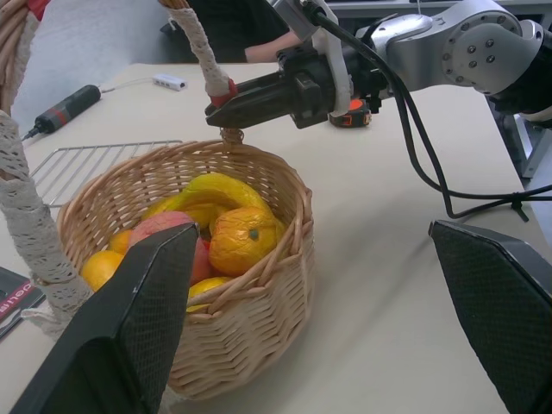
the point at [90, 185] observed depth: 0.28 m.
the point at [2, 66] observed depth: 0.13 m.
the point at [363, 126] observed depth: 0.54 m.
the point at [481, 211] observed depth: 0.36 m.
